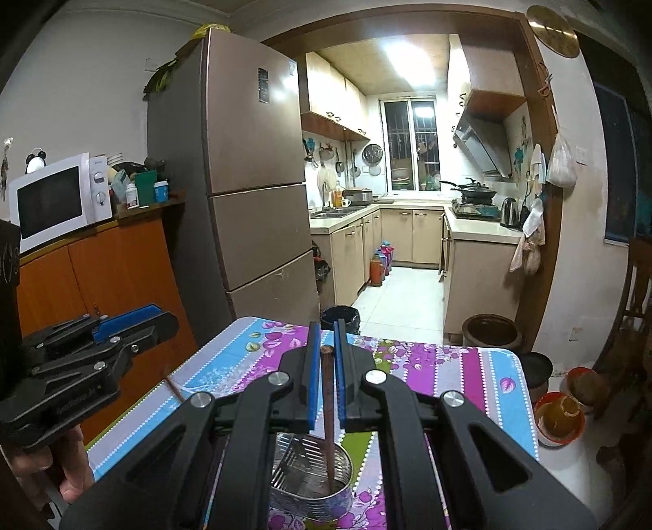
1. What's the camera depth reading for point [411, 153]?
approx. 302.5 centimeters
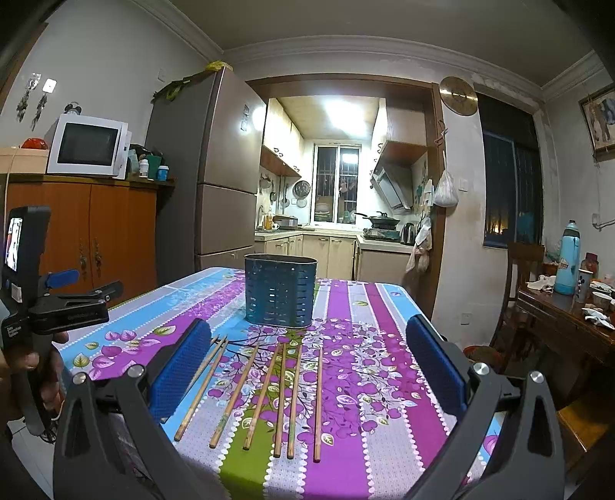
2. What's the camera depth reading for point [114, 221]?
approx. 75.5 centimeters
